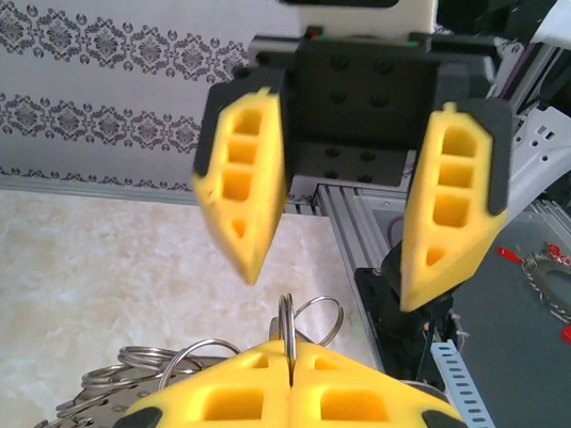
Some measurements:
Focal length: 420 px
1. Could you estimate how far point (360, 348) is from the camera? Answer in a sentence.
That's 54.6cm.
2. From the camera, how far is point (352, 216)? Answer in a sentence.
The camera is 75.4cm from point (352, 216).
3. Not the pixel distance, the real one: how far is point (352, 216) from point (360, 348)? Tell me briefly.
Approximately 27.1cm.
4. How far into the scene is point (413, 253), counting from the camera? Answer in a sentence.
I'd say 12.8cm.
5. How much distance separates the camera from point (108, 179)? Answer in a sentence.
That's 73.5cm.
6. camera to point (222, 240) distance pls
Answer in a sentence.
The depth is 14.1cm.
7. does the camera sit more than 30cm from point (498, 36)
no
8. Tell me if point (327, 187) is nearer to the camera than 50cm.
no
